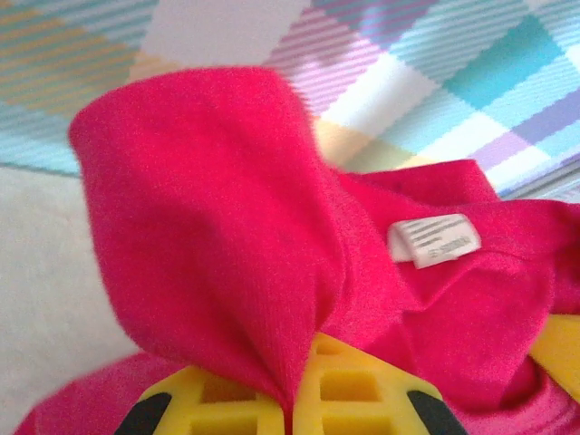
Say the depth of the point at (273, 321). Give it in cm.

about 6.4 centimetres

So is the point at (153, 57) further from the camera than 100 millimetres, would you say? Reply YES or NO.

YES

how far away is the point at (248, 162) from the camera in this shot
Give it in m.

about 0.079 metres

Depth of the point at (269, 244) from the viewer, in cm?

about 7.2 centimetres

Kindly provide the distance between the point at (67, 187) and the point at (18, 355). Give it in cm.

about 15.3 centimetres

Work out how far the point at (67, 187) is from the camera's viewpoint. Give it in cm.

about 33.8 centimetres

